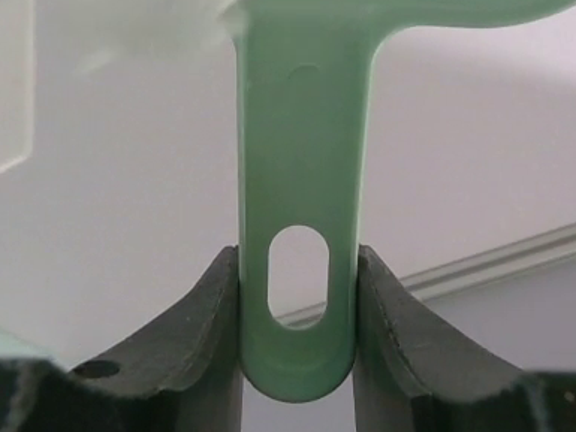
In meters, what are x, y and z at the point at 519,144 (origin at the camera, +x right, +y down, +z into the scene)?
(0.209, -0.065, 0.520)

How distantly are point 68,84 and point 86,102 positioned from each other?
0.02 metres

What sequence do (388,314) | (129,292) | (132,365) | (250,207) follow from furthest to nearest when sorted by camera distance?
(129,292) > (250,207) > (388,314) > (132,365)

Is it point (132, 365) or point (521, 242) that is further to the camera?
point (521, 242)

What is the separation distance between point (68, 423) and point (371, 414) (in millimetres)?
61

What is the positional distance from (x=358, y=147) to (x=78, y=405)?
85mm

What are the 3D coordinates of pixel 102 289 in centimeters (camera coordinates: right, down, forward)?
(-18.2, 7.1, 58.3)

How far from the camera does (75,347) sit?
2.247 ft

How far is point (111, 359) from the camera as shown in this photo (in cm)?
7.8

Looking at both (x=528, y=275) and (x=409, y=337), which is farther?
(x=528, y=275)

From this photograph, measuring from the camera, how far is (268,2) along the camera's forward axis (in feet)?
0.36

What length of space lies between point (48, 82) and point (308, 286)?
1.219 ft

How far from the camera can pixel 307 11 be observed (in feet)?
0.36

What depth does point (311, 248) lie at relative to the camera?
0.59 meters

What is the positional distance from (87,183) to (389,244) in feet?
1.05

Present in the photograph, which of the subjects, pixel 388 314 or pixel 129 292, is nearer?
pixel 388 314

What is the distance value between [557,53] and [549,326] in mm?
334

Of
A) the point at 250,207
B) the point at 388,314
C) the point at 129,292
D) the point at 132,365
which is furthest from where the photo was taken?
the point at 129,292

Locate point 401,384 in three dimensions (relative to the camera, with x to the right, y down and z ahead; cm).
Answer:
(1.3, 1.9, 6.6)

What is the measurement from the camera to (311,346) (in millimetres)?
129

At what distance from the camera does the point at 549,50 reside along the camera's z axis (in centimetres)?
42.5

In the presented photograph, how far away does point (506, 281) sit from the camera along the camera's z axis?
675mm

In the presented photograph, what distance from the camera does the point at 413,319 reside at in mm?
94
